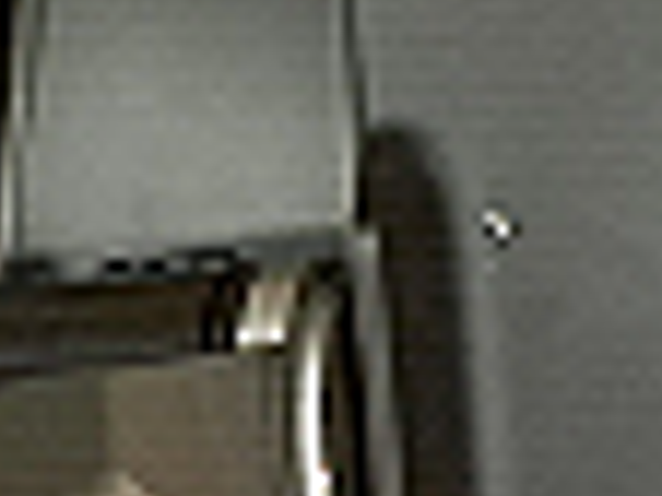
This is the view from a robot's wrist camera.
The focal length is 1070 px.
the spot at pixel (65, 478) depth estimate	233 millimeters
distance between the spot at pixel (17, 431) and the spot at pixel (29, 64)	329 millimeters
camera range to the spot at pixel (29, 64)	509 millimeters
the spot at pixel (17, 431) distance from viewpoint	217 millimeters
